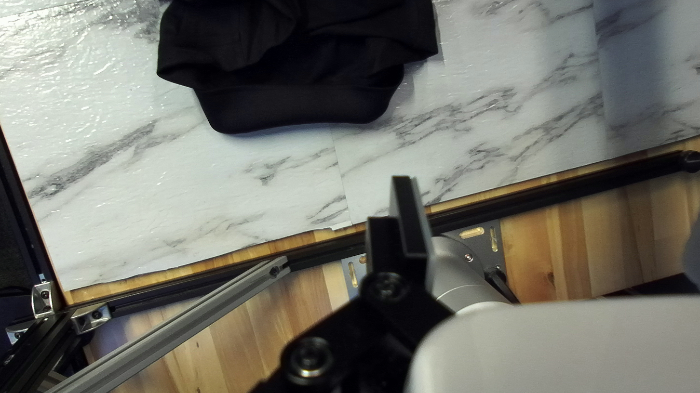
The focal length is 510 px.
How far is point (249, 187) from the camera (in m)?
0.530
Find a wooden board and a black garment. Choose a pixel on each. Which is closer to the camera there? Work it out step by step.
Wooden board: pixel (590, 245), depth ≈ 61.2 cm
Black garment: pixel (298, 19), depth ≈ 47.6 cm
Compare the depths: 47.6 < 61.2
Closer: black garment
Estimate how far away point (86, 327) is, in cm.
50.3
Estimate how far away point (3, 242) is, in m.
1.280
